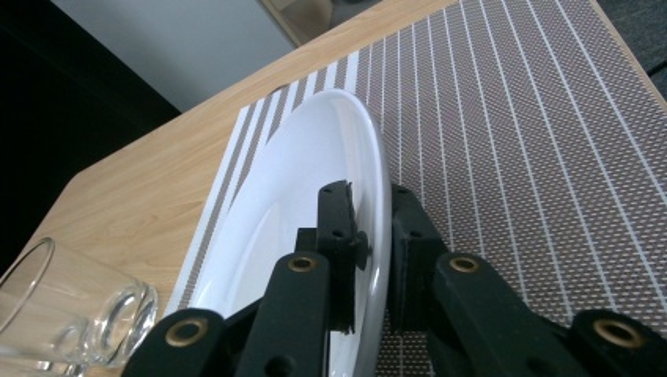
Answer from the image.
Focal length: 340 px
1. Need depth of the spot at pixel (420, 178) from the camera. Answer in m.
0.189 m
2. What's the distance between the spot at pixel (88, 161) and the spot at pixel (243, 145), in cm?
147.7 cm
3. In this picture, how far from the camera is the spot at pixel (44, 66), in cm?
128.8 cm
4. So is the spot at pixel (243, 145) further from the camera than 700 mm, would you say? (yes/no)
No
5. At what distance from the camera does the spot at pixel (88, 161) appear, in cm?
145.2 cm
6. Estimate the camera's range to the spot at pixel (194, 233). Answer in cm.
29.2 cm
